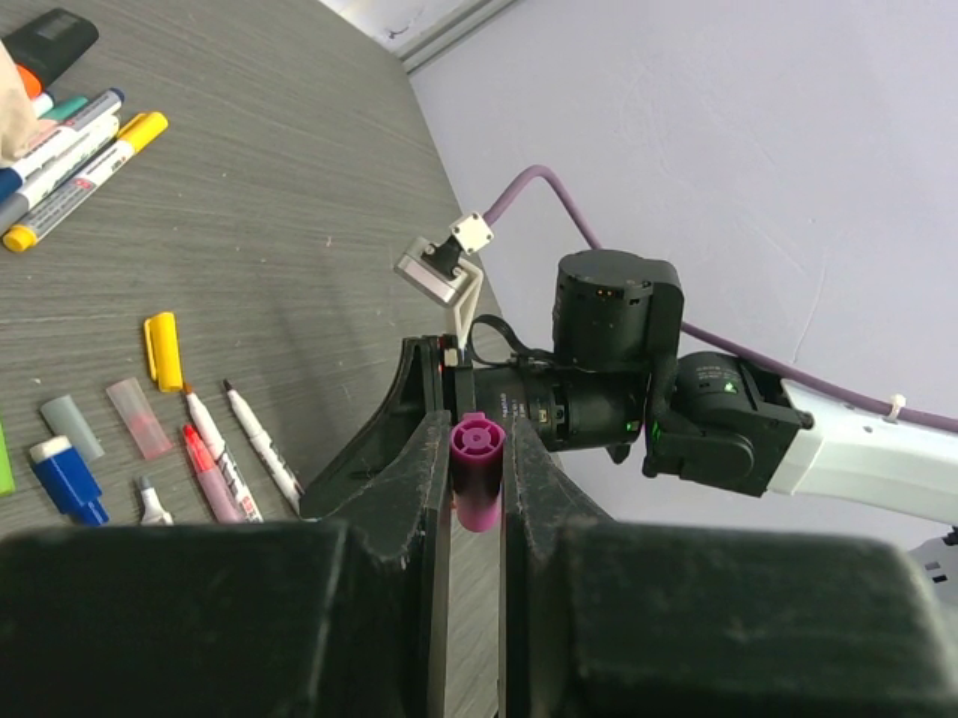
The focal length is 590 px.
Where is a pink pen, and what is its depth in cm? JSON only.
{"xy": [211, 479], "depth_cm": 29.6}
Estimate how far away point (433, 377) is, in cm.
31.9
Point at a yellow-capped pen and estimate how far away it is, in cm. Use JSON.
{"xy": [147, 126], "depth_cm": 34.2}
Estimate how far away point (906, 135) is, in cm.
64.3
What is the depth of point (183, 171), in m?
0.37
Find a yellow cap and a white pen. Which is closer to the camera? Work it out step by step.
Yellow cap: at (157, 328), depth ≈ 30.1 cm
White pen: at (280, 471), depth ≈ 33.8 cm
Depths: 30.1 < 33.8
Answer: yellow cap
